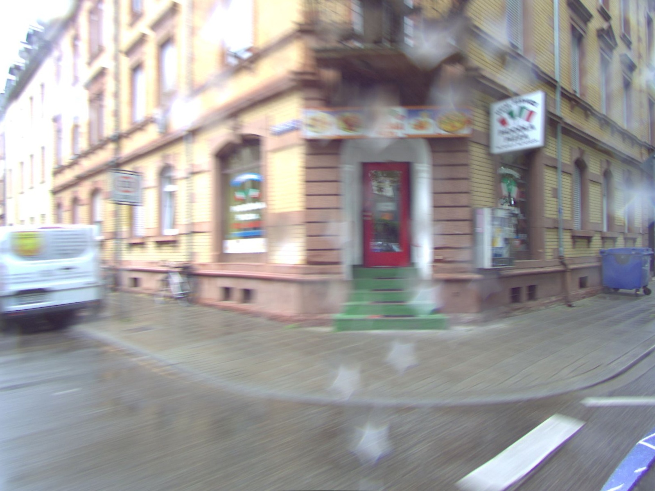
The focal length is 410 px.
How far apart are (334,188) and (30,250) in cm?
574

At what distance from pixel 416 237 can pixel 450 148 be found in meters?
1.61

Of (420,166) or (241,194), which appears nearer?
(420,166)

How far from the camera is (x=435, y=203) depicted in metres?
7.02

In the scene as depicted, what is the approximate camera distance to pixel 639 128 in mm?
15009

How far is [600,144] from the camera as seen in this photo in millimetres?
11949

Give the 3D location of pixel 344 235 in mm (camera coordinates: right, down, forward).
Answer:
(299, -170, 7179)

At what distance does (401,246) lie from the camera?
8077 mm

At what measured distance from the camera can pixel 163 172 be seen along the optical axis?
37.9 feet

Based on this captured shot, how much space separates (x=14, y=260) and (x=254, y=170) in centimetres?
469

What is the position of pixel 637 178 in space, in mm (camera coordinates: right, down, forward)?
(11100, -2315, 14589)

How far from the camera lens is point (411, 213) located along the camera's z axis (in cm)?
803

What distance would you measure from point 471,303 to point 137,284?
1008 centimetres

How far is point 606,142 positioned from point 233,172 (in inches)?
420

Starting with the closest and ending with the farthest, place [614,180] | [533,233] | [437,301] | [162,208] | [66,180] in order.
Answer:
[437,301] < [533,233] < [162,208] < [614,180] < [66,180]

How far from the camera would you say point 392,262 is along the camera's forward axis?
7.93m

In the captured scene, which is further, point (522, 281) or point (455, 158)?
point (522, 281)

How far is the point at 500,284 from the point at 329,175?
3770 mm

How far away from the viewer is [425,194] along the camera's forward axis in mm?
7270

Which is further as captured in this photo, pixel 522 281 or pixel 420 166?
pixel 522 281

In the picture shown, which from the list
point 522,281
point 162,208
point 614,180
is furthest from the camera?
point 614,180

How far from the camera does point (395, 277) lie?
7437 mm

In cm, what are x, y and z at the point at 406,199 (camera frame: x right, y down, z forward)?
(157, -89, 805)
